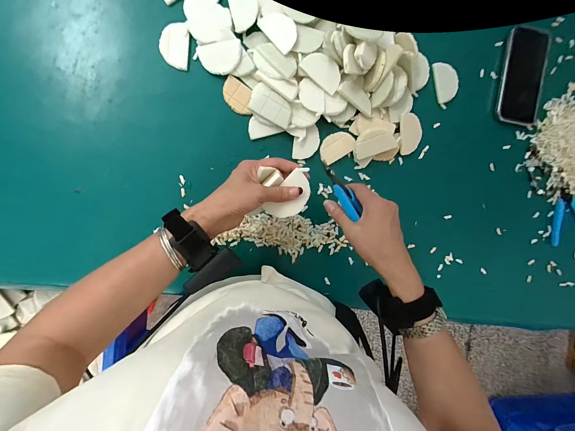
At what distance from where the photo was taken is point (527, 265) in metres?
0.523

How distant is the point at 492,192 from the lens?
494mm

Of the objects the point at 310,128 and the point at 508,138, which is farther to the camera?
the point at 508,138

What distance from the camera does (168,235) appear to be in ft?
0.981

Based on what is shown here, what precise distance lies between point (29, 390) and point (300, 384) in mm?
200

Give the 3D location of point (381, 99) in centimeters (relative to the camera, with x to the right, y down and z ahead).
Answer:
(15.5, -19.2, 44.3)

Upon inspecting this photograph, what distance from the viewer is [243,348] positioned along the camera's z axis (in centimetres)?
19.5

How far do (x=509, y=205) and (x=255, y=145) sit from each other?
47.7 cm

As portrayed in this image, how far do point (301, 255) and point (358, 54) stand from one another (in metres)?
0.328

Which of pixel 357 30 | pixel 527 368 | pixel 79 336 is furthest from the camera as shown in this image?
pixel 527 368

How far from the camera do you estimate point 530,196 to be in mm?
508

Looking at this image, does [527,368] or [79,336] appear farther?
[527,368]

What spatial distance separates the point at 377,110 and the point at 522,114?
273 mm

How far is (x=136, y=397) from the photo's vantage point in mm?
142

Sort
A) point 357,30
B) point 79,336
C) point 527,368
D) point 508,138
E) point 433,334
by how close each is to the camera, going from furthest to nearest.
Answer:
point 527,368 > point 508,138 > point 357,30 > point 433,334 > point 79,336

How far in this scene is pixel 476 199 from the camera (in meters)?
0.499

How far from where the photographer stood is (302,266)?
47.3cm

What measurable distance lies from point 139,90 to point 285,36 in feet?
0.789

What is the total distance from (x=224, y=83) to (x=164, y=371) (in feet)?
1.351

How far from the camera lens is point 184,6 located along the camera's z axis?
1.364 feet

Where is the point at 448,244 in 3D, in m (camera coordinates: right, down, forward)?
(0.297, 0.054, 0.495)

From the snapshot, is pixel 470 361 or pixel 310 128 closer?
pixel 310 128

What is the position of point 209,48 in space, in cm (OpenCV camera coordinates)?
(-12.1, -25.9, 41.6)
